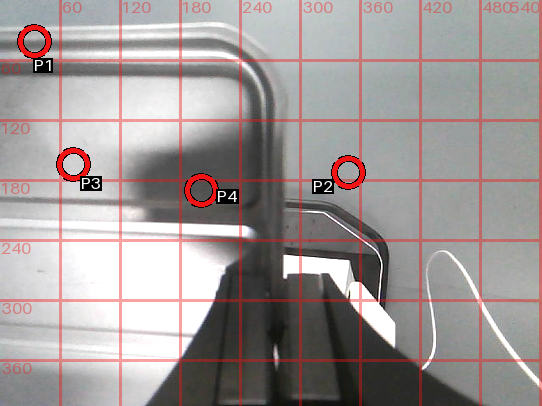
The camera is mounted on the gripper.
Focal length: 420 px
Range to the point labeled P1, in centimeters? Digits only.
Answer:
11.6
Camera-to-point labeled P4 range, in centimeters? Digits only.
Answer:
12.9
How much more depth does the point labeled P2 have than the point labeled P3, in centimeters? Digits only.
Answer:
83.3
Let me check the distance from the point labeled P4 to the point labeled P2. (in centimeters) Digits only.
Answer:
86.1
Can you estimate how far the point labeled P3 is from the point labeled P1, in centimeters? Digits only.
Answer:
3.7
